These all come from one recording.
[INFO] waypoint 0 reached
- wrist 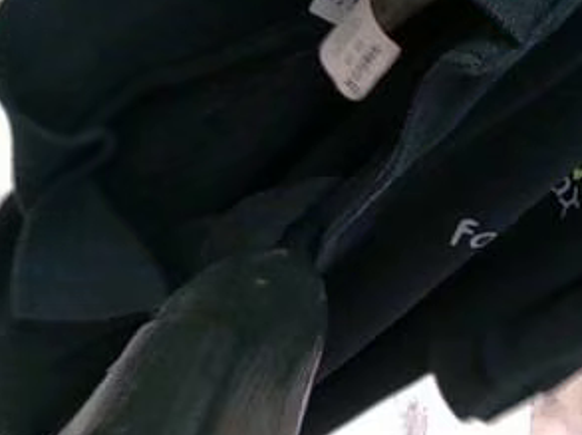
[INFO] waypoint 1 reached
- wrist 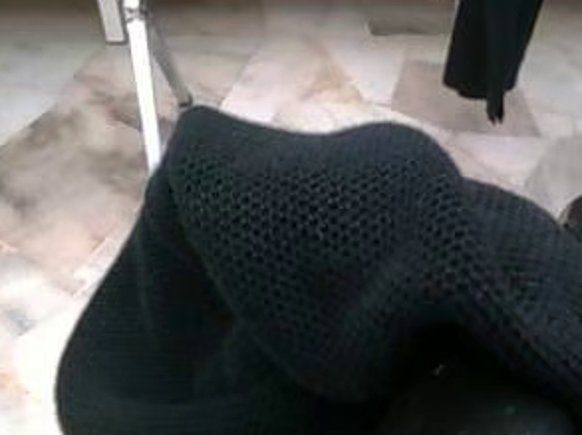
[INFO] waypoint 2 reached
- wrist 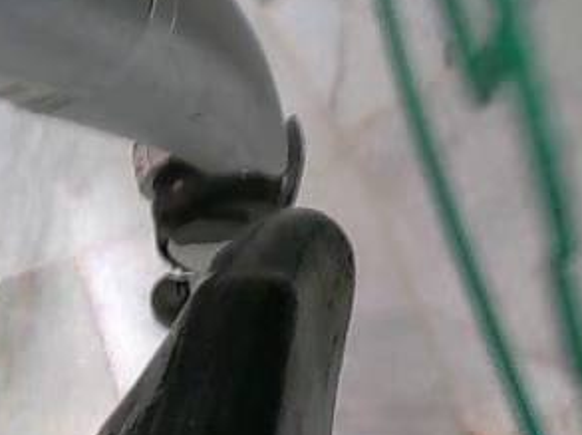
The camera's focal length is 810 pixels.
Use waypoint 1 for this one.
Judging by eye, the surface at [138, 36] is 118 centimetres from the camera.
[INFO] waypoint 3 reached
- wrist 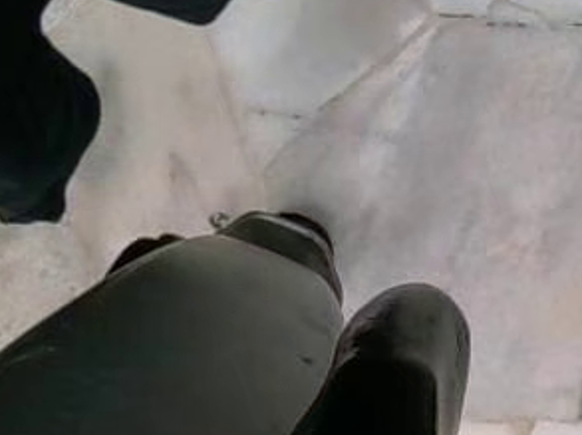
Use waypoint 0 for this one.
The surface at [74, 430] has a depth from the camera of 6 centimetres.
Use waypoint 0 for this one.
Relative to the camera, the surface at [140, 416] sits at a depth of 6 centimetres.
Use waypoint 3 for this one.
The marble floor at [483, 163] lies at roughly 62 centimetres from the camera.
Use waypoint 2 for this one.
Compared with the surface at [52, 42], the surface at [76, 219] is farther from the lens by 60 centimetres.
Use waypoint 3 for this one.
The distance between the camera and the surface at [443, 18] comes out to 61 centimetres.
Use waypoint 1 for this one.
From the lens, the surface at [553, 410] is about 6 centimetres away.
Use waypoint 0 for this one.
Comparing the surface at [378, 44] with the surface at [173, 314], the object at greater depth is the surface at [378, 44].
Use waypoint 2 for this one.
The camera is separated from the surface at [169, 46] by 33 centimetres.
